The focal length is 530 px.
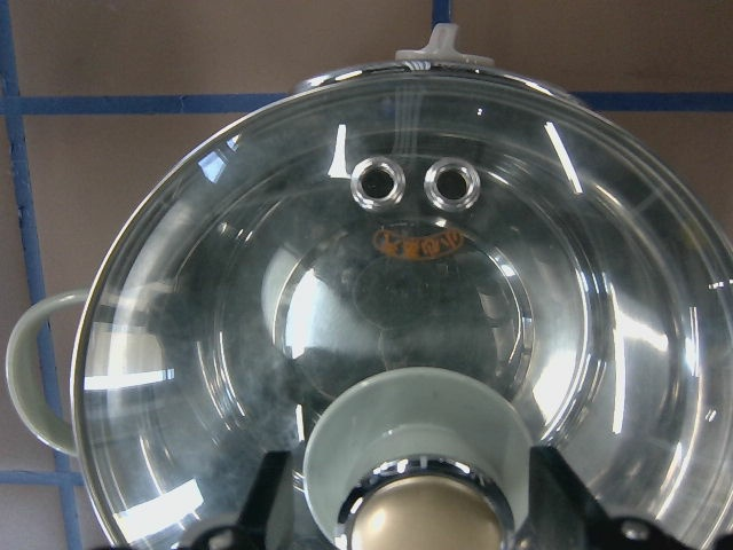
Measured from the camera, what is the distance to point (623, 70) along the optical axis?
28.3 centimetres

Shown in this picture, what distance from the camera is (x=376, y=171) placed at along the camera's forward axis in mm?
198

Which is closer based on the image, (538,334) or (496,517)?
(496,517)

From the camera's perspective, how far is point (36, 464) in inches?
13.70

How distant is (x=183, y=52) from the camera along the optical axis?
0.940ft

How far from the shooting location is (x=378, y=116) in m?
0.173

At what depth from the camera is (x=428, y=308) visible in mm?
244

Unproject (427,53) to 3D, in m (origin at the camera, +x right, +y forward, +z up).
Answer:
(0.020, 0.191, 0.079)

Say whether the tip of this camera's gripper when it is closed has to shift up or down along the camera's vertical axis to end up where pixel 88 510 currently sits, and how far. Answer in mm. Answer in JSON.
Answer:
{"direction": "down", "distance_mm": 101}

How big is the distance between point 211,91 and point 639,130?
0.236 meters

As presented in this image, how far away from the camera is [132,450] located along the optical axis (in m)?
0.195

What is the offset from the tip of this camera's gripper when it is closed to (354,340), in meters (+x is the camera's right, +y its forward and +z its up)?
(-0.020, 0.085, 0.028)

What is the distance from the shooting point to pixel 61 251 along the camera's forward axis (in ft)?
1.030

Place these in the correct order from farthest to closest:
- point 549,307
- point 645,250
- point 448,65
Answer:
point 549,307
point 645,250
point 448,65

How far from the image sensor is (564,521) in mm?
123

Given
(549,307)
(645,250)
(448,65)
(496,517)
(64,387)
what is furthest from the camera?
(64,387)

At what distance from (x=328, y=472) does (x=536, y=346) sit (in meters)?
0.133

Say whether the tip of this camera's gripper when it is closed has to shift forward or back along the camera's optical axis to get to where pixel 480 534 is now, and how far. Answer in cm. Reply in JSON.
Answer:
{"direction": "back", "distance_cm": 3.0}

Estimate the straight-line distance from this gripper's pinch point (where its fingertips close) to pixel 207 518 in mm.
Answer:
100

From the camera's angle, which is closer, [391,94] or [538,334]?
[391,94]

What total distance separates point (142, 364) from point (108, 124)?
0.550 ft

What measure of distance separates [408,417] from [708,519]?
12.5cm

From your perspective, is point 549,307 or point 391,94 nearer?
point 391,94

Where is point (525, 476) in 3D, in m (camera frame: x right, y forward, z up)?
(0.044, 0.153, -0.059)

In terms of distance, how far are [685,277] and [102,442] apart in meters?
0.211

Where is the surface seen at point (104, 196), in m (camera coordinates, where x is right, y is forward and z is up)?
(-0.155, 0.306, 0.043)

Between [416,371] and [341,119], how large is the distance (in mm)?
84
